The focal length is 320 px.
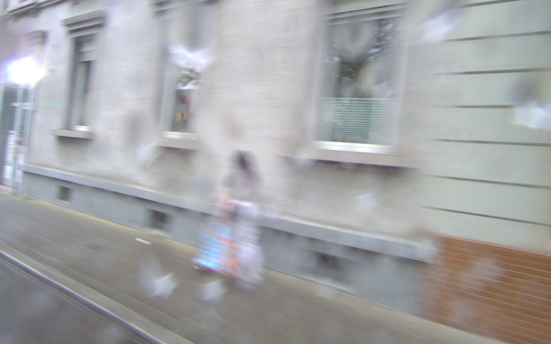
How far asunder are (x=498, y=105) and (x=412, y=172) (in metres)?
1.01

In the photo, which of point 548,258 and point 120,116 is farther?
point 120,116

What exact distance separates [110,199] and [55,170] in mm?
2260

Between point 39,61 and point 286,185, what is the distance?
25.3ft

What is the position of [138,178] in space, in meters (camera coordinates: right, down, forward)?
(-2.51, 0.12, 5.81)

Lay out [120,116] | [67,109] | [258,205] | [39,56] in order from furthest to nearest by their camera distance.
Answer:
[39,56] → [67,109] → [120,116] → [258,205]

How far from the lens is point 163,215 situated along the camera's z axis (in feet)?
18.1

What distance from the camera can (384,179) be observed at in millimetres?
3634

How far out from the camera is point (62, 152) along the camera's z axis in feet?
23.7

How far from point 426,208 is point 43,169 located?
8103 mm

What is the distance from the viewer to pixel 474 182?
322 centimetres

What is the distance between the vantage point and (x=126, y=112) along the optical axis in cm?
614

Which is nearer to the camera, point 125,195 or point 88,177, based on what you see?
point 125,195

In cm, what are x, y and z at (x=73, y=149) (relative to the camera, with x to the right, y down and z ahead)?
(-446, -47, 700)

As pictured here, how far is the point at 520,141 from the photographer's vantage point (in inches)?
120

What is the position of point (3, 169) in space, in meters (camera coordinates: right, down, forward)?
(-7.91, -0.05, 9.20)

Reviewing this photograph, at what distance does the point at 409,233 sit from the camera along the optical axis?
3462 millimetres

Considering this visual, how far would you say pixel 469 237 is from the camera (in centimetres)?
317

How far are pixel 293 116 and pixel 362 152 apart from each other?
1.04 meters

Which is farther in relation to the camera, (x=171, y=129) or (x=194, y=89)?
(x=194, y=89)

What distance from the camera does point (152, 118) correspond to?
5.70 metres

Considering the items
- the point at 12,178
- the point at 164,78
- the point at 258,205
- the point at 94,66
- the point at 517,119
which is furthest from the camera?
the point at 12,178

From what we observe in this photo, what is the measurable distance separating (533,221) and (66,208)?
7.97 metres
